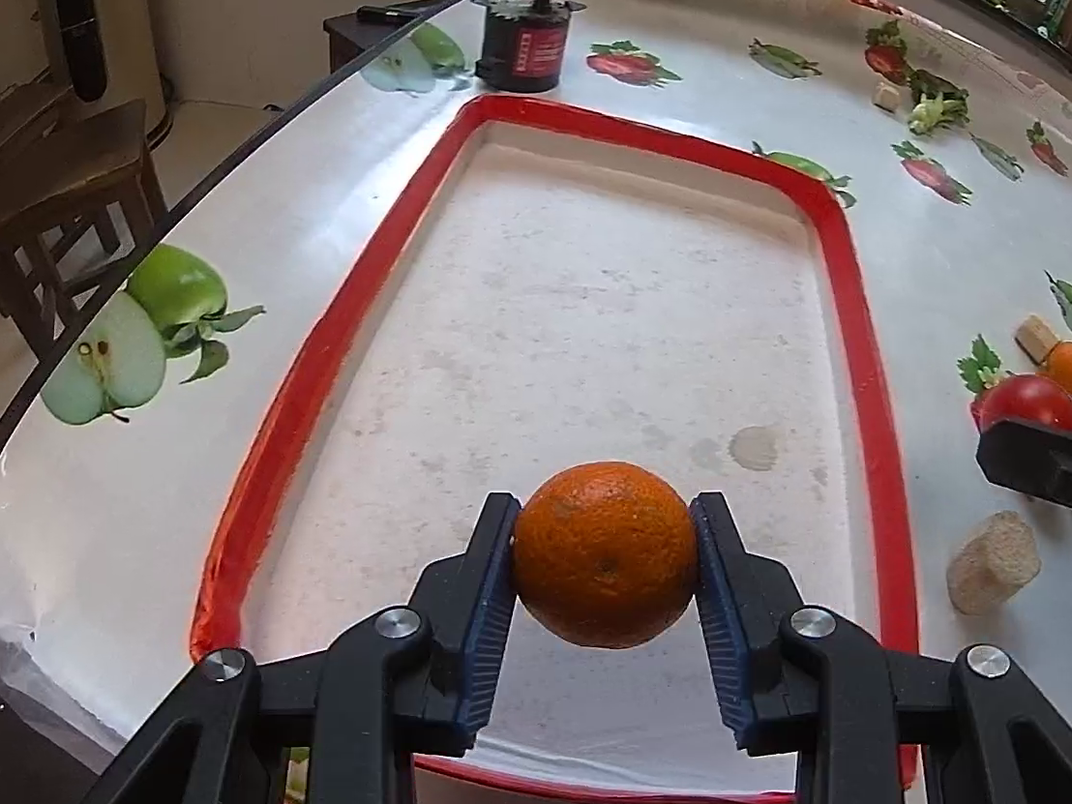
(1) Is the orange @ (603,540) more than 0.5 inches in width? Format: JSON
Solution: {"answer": true}
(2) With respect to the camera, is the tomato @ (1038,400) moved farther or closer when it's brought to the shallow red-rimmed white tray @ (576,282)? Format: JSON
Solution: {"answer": "farther"}
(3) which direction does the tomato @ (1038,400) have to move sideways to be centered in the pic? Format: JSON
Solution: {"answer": "left"}
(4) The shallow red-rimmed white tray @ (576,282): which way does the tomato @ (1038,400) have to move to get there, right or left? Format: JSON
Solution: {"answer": "left"}
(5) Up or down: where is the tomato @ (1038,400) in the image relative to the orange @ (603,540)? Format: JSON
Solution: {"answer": "up"}
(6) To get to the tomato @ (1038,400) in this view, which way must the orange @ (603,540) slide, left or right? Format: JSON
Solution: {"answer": "right"}
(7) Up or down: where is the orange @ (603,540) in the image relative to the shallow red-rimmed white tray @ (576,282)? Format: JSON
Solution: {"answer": "down"}
